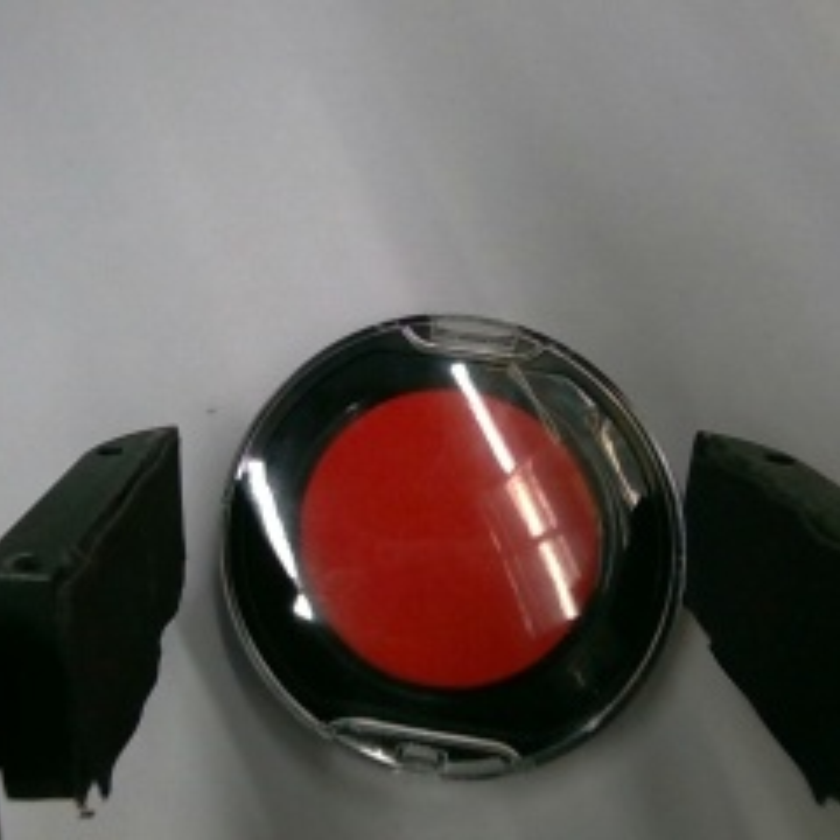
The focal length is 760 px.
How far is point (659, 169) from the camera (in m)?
0.13
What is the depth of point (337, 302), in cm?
12.5
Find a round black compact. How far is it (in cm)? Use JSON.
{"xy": [453, 540], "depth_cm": 10.5}
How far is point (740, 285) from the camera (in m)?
0.12
